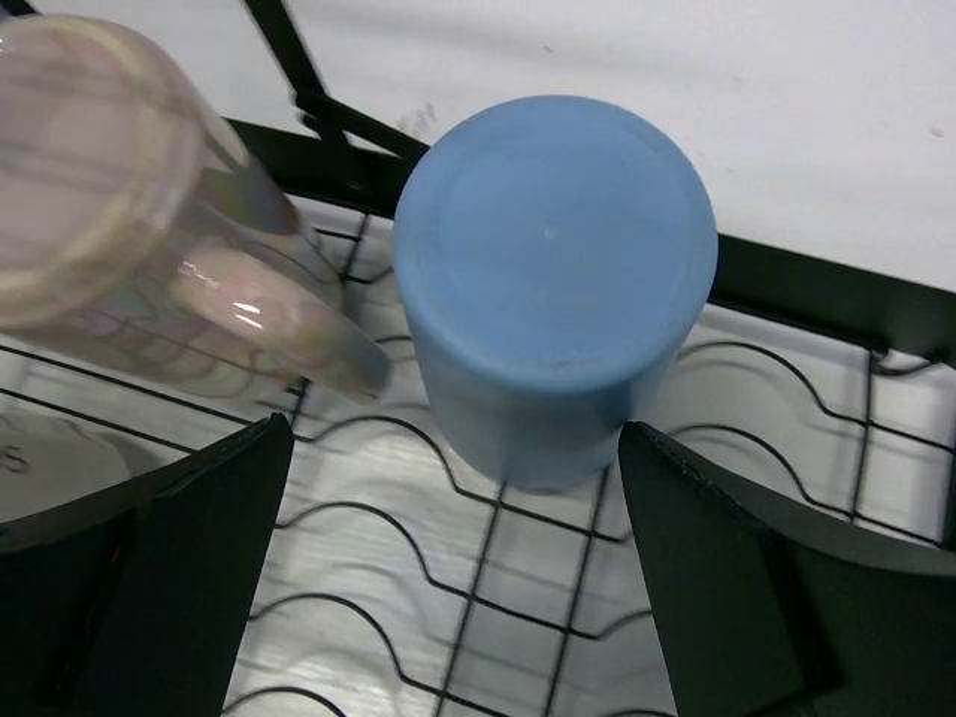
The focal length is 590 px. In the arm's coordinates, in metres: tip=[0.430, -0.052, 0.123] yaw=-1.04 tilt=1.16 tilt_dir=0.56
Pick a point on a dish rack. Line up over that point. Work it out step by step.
Dish rack: pixel (426, 589)
Going straight down, the gripper lands at: (478, 470)
Gap right in the picture ≈ -0.021 m
Gap up in the picture ≈ -0.049 m
Picture right, in the arm's axes = (cos(yaw), sin(yaw)) = (cos(-1.04), sin(-1.04)) = (0.506, -0.862)
Picture up, in the arm's axes = (-sin(yaw), cos(yaw)) = (0.862, 0.506)
Move = gap right * picture right + gap up * picture up = -0.021 * (0.506, -0.862) + (-0.049) * (0.862, 0.506) = (-0.053, -0.007) m
New position = tip + move = (0.430, -0.052) + (-0.053, -0.007) = (0.377, -0.059) m
Length of the move = sqrt((-0.053)^2 + (-0.007)^2) = 0.053 m
Lined up before moving (within 0.02 m)? 0.053 >= 0.02, so no
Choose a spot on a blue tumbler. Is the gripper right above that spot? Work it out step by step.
Blue tumbler: pixel (556, 230)
Going straight down, the gripper lands at: (478, 470)
Gap right in the picture ≈ 0.024 m
Gap up in the picture ≈ 0.032 m
Picture right, in the arm's axes = (cos(yaw), sin(yaw)) = (cos(-1.04), sin(-1.04)) = (0.506, -0.862)
Picture up, in the arm's axes = (-sin(yaw), cos(yaw)) = (0.862, 0.506)
Move = gap right * picture right + gap up * picture up = 0.024 * (0.506, -0.862) + 0.032 * (0.862, 0.506) = (0.040, -0.004) m
New position = tip + move = (0.430, -0.052) + (0.040, -0.004) = (0.470, -0.056) m
Length of the move = sqrt(0.040^2 + (-0.004)^2) = 0.040 m
Lined up (within 0.02 m)? 0.040 >= 0.02, so no
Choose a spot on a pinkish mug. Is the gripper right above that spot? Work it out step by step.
Pinkish mug: pixel (157, 260)
Going straight down, the gripper lands at: (478, 470)
Gap right in the picture ≈ -0.076 m
Gap up in the picture ≈ 0.041 m
Picture right, in the arm's axes = (cos(yaw), sin(yaw)) = (cos(-1.04), sin(-1.04)) = (0.506, -0.862)
Picture up, in the arm's axes = (-sin(yaw), cos(yaw)) = (0.862, 0.506)
Move = gap right * picture right + gap up * picture up = -0.076 * (0.506, -0.862) + 0.041 * (0.862, 0.506) = (-0.003, 0.086) m
New position = tip + move = (0.430, -0.052) + (-0.003, 0.086) = (0.427, 0.034) m
Length of the move = sqrt((-0.003)^2 + 0.086^2) = 0.086 m
Lined up (within 0.02 m)? 0.086 >= 0.02, so no
